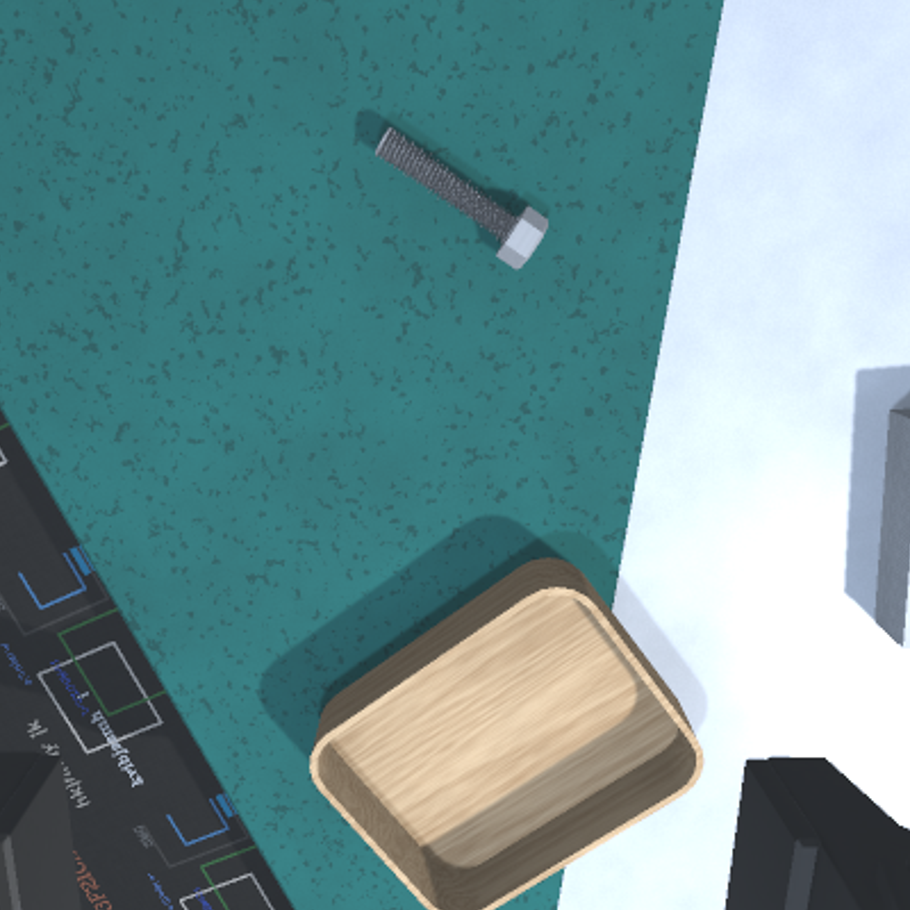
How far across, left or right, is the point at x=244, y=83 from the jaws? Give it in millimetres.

Just about 51 millimetres to the left.

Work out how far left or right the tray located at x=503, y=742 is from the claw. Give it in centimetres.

3.8 centimetres to the right, approximately.

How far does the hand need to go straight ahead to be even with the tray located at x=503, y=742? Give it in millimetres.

257 millimetres forward.

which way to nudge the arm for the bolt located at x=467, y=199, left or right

right

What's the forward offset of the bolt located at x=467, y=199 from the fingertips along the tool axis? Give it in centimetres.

24.8 centimetres more.

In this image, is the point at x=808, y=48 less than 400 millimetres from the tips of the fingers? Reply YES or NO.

YES

